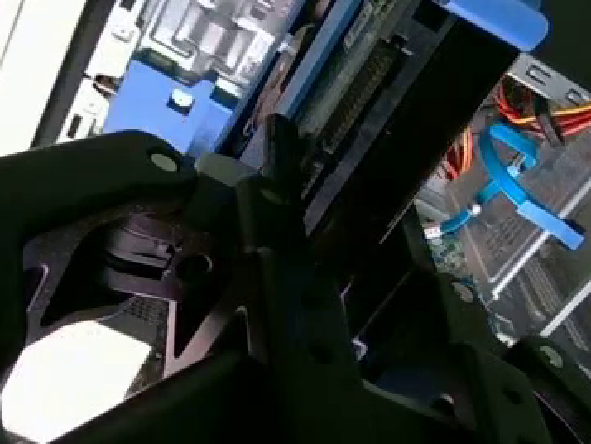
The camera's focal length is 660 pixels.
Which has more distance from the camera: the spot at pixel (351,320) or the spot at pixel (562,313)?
the spot at pixel (562,313)
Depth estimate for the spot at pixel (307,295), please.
approx. 9.5 centimetres
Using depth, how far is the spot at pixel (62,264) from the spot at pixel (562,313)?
approx. 33.6 centimetres
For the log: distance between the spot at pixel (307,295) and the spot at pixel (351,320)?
approx. 4.0 centimetres
